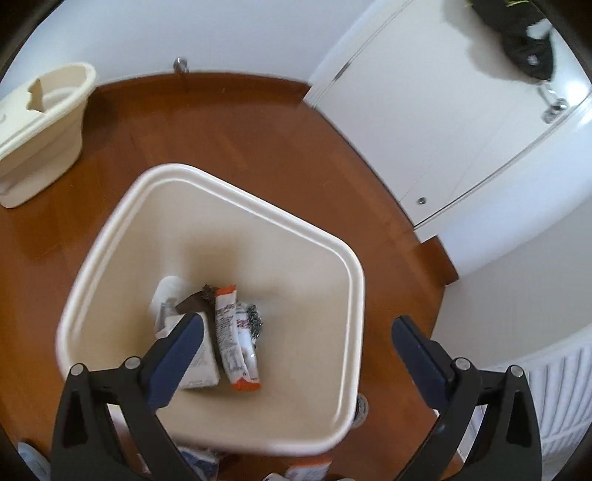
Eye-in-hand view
depth at pixel (x=377, y=116): 91.8 cm
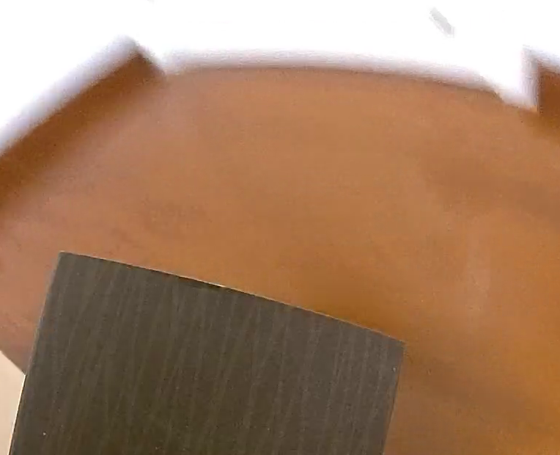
depth at pixel (x=94, y=124): 102.3 cm
